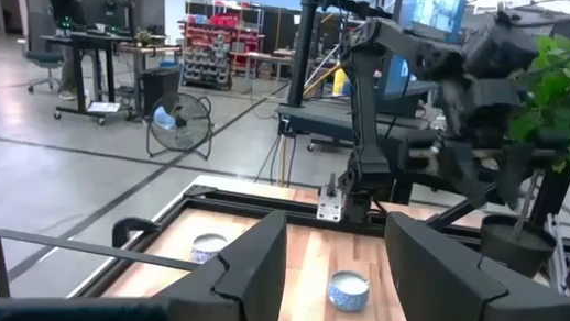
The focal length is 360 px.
i need the depth for pixel (x=214, y=24)
Answer:
Approx. 452 centimetres.
how far away is pixel (x=264, y=11) from the camera in this shot
Answer:
Approx. 450 centimetres.
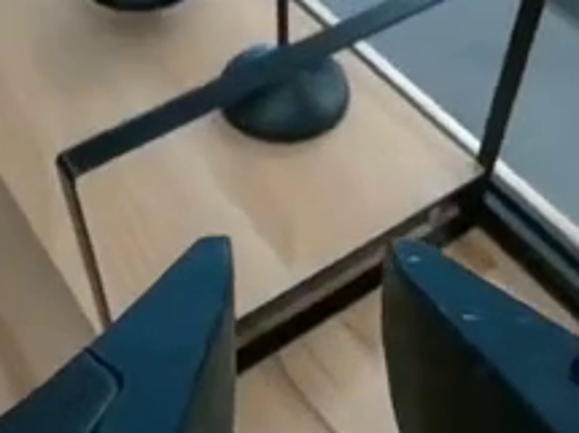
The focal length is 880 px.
i need the depth for pixel (x=469, y=332)
Answer:
Approx. 8 centimetres.
how far away is pixel (x=529, y=125) from the camera in this shot
Answer:
Approx. 160 centimetres.
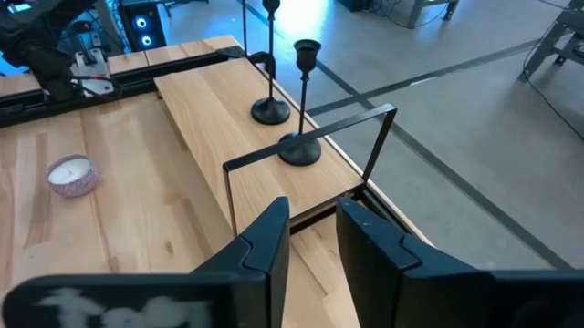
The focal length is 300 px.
i need the depth for pixel (x=434, y=42)
Answer:
Approx. 269 centimetres.
how far away is pixel (x=296, y=244) from the camera in this shot
Answer:
Approx. 40 centimetres.
